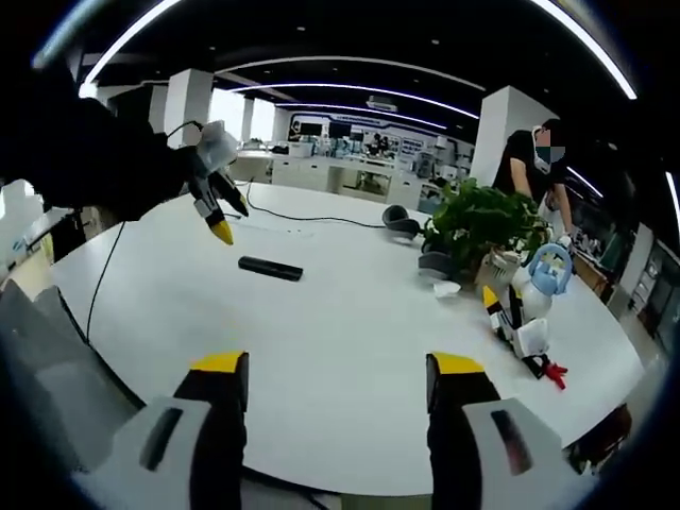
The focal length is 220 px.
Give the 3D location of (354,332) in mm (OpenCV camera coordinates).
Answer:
(26, 131, 367)

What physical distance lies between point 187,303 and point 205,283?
2.72 inches

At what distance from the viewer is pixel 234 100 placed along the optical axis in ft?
10.793

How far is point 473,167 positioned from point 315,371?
2871 mm

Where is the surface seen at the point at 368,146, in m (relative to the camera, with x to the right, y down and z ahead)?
(0.570, -2.142, 4.005)

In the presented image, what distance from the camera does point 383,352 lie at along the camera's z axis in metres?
0.334

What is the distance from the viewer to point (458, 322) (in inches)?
16.42

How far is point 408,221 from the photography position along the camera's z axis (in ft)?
2.311

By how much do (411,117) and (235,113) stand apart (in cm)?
354.7

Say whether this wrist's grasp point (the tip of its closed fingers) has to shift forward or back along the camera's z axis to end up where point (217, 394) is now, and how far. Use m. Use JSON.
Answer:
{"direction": "back", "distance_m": 0.061}

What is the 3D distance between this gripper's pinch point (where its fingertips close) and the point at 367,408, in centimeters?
18.8

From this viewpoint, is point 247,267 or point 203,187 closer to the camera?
point 203,187

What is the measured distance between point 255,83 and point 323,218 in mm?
3965

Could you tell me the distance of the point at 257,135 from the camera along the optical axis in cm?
417.0

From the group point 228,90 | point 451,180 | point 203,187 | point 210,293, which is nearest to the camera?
point 203,187

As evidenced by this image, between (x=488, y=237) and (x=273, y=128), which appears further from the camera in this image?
(x=273, y=128)

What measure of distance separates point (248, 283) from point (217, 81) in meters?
4.236

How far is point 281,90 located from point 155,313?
4.868 meters

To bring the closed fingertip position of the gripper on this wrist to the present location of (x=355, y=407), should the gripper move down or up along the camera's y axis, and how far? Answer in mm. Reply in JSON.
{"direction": "down", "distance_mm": 143}

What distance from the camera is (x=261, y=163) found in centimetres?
296.2

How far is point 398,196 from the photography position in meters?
2.281

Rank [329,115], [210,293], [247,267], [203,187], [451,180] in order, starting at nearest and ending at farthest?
[203,187], [210,293], [247,267], [451,180], [329,115]

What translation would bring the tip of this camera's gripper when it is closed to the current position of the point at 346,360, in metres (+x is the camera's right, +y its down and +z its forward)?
(0.001, 0.103, 0.184)

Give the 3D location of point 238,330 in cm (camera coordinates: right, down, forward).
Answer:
(-16.1, 12.1, 31.9)

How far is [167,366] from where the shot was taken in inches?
8.74

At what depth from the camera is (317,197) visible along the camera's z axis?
1.082m

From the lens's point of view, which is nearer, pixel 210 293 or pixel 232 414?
pixel 232 414
